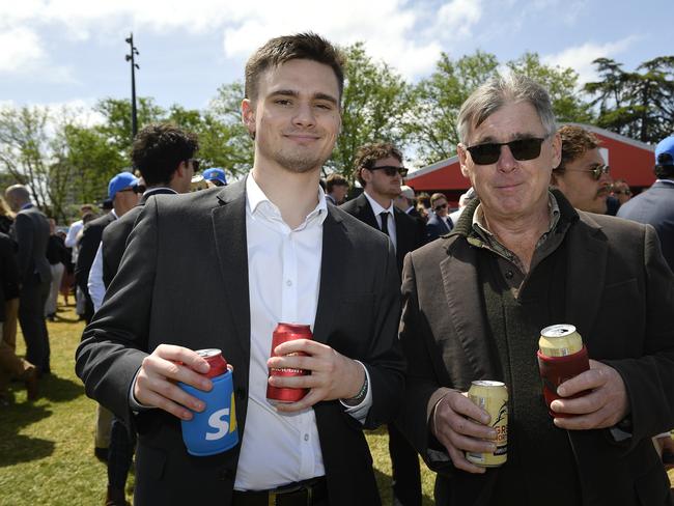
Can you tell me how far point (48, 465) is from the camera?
14.8 ft

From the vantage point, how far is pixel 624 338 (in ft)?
5.92

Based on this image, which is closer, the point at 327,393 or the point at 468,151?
the point at 327,393

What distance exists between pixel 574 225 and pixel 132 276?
1.68m

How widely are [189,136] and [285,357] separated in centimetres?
286

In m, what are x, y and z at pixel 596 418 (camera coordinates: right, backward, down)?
(0.82, -1.57, 0.52)

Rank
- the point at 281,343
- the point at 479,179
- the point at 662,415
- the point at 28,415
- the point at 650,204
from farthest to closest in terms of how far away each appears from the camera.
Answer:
the point at 28,415 > the point at 650,204 > the point at 479,179 > the point at 662,415 > the point at 281,343

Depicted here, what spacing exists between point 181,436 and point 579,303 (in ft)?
4.78

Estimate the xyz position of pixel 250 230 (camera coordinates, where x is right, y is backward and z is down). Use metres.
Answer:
(-0.32, -1.84, -0.08)

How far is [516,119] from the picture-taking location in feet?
6.59

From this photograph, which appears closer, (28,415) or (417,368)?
(417,368)

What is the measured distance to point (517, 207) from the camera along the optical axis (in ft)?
6.46

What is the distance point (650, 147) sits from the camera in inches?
1025

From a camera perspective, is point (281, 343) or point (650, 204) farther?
point (650, 204)

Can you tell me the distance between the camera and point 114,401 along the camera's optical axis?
1.54 m

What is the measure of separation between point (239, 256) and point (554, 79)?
133 feet

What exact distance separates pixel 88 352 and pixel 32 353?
6273 mm

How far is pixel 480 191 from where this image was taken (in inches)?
81.1

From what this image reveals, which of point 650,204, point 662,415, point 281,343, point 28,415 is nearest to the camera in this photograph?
point 281,343

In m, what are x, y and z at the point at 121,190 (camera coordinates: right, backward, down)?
(-1.96, -4.52, -0.57)

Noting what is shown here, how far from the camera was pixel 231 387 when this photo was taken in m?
1.45

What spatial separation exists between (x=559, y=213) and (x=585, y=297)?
0.40m

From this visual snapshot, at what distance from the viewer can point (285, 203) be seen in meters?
1.88
